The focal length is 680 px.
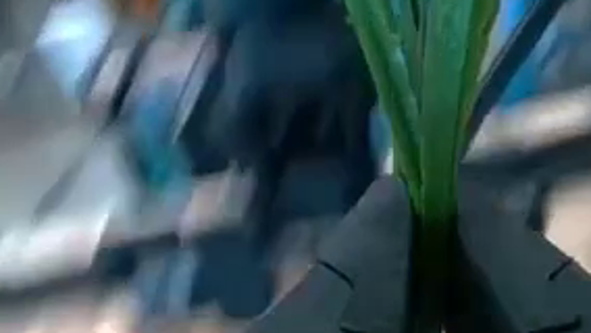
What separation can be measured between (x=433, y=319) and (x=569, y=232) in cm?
52.1

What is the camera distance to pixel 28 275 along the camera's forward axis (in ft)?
2.630

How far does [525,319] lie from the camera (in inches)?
2.49

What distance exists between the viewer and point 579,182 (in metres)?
0.629

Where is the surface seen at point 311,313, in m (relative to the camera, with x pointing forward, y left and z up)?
(0.066, -0.002, -0.014)

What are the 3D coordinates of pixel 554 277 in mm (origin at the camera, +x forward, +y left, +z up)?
(70, -27, -12)

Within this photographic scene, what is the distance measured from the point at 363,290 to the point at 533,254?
22 mm

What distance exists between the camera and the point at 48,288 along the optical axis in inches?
29.86

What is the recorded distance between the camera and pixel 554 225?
58.4 cm

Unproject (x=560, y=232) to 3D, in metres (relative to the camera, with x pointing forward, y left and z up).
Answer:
(0.571, -0.230, -0.057)

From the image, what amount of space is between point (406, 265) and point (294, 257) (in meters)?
0.212

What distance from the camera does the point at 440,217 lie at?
89 millimetres

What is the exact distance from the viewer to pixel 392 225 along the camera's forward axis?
0.085 meters

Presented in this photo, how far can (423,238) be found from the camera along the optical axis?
9.0 centimetres

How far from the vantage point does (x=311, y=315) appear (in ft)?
0.214
